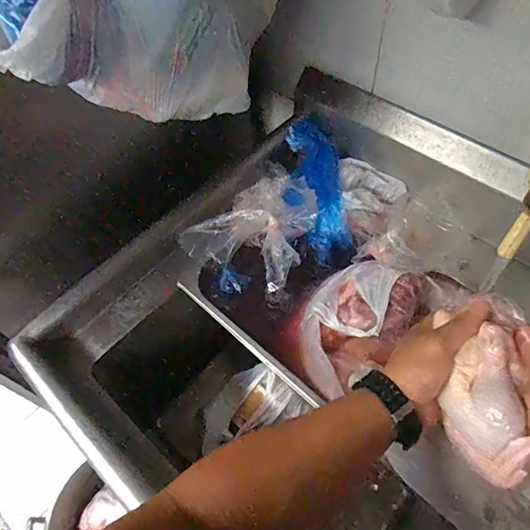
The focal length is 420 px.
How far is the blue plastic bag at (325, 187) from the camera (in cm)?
78.0
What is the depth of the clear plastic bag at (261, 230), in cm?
73.2
